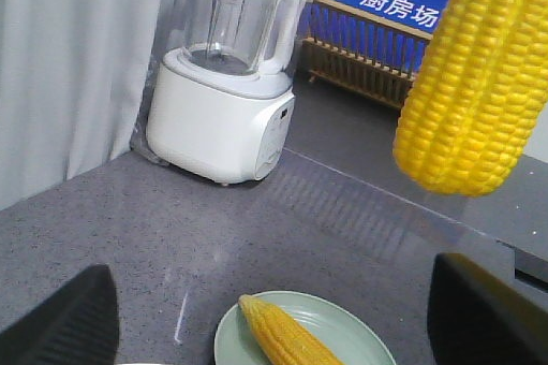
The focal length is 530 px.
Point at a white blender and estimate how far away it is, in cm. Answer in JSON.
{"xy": [224, 99], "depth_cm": 77.7}
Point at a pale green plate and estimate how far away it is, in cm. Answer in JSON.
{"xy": [351, 339], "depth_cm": 60.2}
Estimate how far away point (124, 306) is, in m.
0.579
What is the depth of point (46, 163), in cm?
72.0
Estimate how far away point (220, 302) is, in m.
0.623
